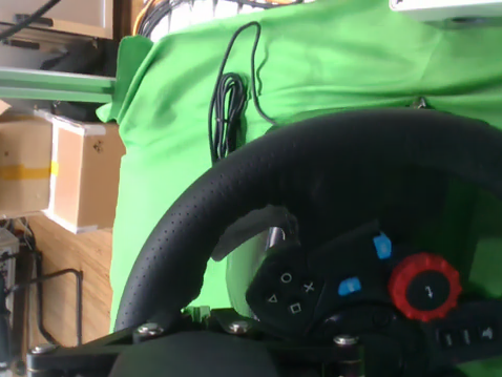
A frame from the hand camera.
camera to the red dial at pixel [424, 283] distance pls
243 mm
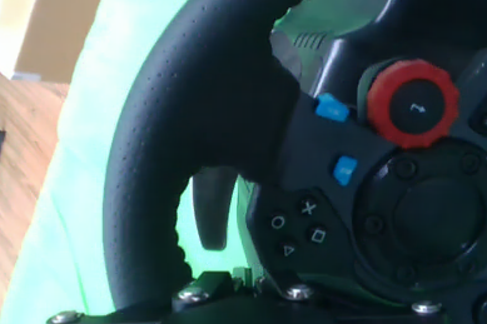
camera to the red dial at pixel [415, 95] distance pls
223 mm
